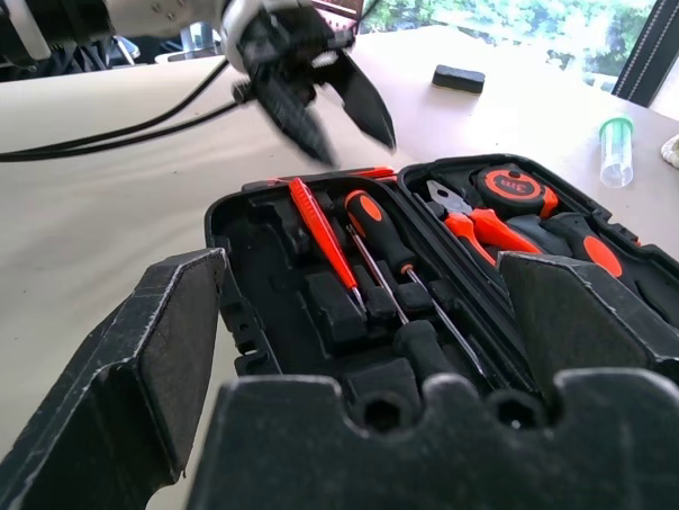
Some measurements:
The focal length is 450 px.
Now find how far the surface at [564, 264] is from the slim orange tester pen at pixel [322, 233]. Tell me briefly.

Approximately 21.4 cm.

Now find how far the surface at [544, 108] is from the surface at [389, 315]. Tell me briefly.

Approximately 45.3 cm.

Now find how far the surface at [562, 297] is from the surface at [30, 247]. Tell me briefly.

Approximately 33.9 cm.

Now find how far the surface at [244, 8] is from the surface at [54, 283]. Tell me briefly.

Approximately 20.9 cm.

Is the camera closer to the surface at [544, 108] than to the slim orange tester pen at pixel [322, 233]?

no

